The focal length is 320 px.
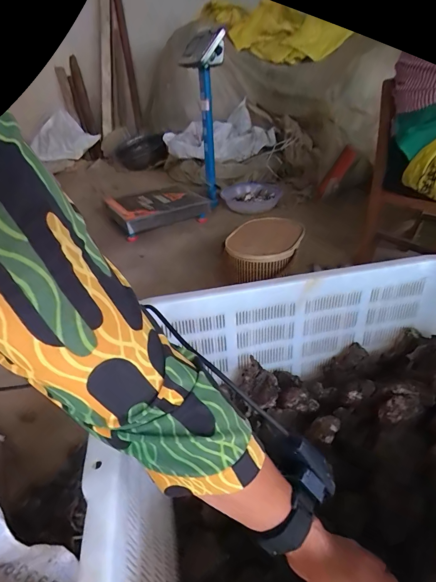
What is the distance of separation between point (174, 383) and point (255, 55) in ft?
7.821

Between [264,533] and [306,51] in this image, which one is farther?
[306,51]

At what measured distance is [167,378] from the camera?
0.712 feet

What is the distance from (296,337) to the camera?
0.613 meters

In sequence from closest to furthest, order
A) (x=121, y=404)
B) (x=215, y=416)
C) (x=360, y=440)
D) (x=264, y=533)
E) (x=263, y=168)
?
1. (x=121, y=404)
2. (x=215, y=416)
3. (x=264, y=533)
4. (x=360, y=440)
5. (x=263, y=168)

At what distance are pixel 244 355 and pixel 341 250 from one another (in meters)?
0.854

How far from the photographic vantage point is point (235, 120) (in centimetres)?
211.4

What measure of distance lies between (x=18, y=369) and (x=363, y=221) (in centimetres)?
112.9

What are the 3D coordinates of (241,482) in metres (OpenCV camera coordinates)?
(0.018, 0.146, 0.248)

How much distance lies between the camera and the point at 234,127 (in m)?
1.910

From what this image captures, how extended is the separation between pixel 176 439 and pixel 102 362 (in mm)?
83

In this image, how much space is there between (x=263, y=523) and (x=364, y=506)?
9.97 inches

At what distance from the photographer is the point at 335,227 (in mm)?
1260

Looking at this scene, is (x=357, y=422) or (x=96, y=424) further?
(x=357, y=422)

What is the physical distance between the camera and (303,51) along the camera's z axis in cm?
206.7

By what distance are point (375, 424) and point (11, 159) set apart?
540 millimetres

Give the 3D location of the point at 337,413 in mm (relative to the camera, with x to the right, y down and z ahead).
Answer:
(195, 201, 532)

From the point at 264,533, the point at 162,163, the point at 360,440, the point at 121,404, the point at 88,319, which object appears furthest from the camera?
the point at 162,163

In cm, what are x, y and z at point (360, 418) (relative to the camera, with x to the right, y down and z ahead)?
(22.2, 20.0, 50.8)

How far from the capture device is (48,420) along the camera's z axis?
2.283 feet

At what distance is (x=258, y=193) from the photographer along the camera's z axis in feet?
5.329

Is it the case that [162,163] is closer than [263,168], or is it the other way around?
[263,168]

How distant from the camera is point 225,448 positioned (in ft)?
0.787
